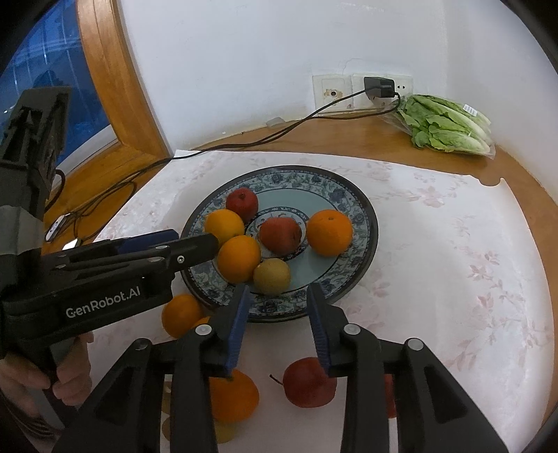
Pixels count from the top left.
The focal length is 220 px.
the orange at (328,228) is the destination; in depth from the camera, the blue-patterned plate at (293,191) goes closer
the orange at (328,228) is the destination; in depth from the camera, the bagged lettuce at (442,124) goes closer
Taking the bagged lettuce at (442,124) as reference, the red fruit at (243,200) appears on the left side in the photo.
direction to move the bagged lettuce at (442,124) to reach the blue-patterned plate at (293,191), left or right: left
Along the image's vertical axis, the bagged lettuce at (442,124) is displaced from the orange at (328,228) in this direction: up.
